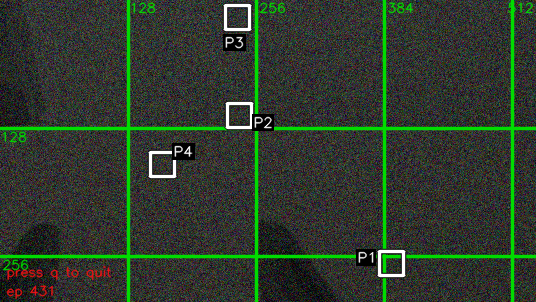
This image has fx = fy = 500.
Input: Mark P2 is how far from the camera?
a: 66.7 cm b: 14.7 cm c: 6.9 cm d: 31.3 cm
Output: a
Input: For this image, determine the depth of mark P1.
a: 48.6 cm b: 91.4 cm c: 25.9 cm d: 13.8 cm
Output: c
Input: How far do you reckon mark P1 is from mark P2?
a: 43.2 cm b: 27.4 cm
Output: a
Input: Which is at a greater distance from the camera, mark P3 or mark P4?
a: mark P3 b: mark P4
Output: a
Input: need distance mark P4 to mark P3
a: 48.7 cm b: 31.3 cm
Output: b
